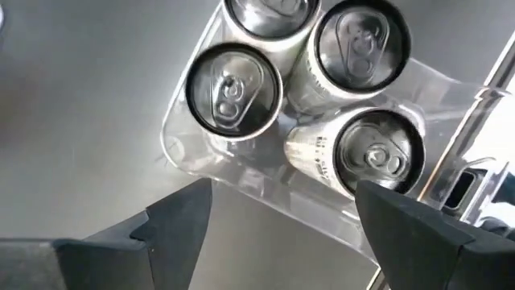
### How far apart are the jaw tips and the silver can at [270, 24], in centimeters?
roughly 9.4cm

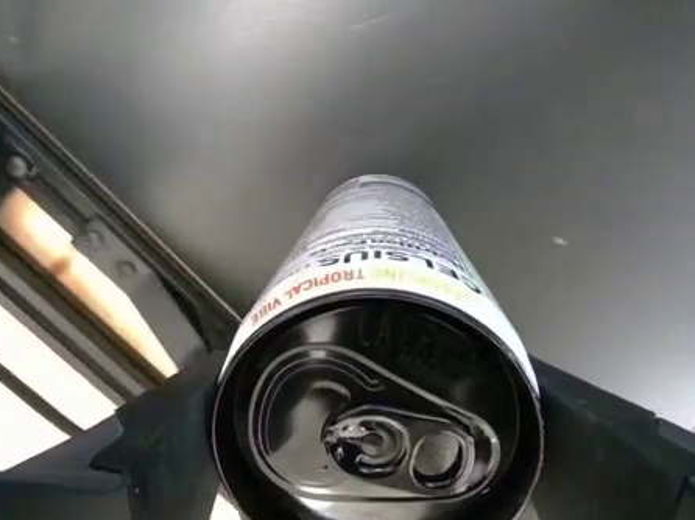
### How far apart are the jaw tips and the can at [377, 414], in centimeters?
roughly 2.6cm

